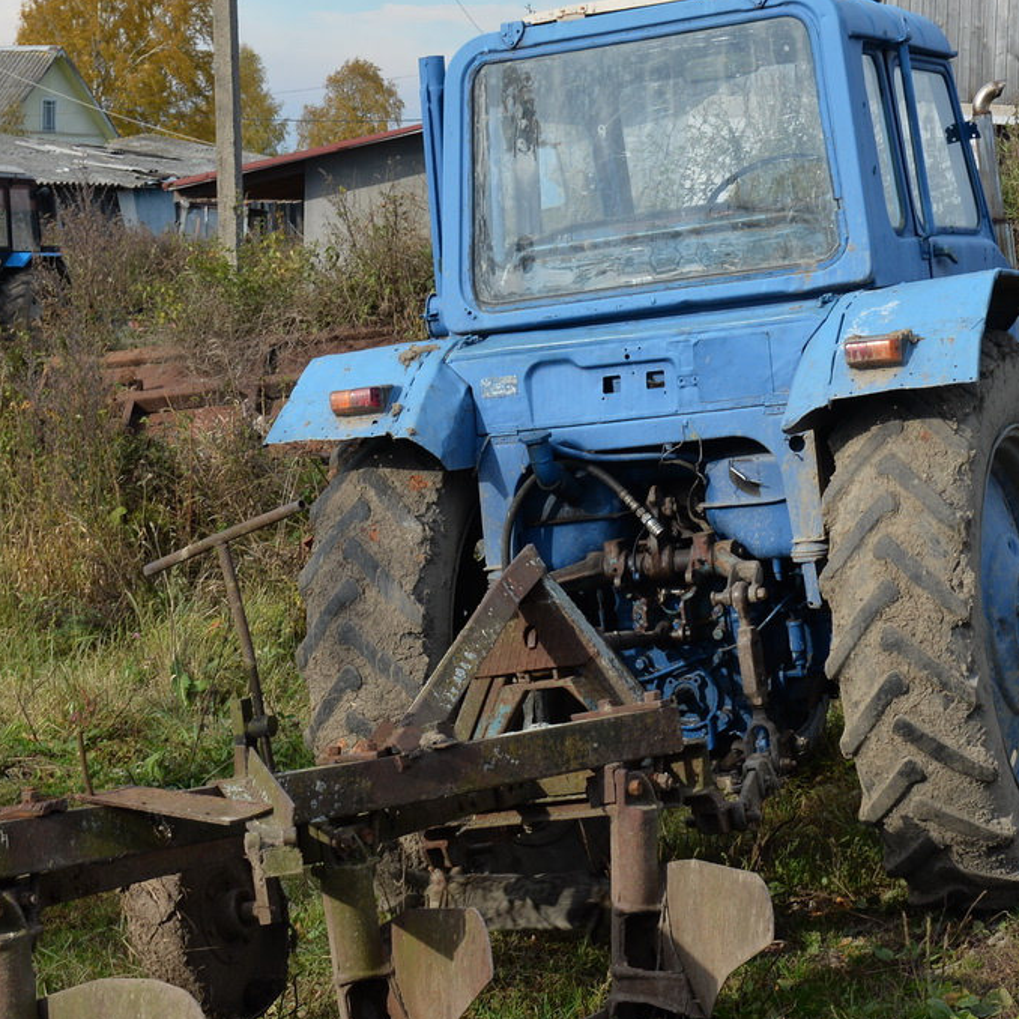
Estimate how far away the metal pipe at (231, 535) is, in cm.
379.3
